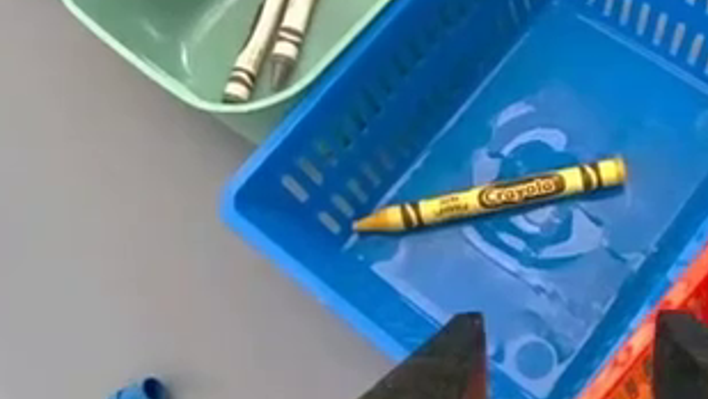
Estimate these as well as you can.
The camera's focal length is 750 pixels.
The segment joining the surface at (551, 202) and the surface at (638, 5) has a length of 7.4 centimetres.
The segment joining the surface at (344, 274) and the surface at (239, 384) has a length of 5.6 centimetres.
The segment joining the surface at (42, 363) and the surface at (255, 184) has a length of 11.6 centimetres.
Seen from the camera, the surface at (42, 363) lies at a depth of 27.6 centimetres.
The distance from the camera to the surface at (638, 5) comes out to 24.4 centimetres.
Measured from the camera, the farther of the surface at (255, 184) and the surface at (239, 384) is the surface at (239, 384).
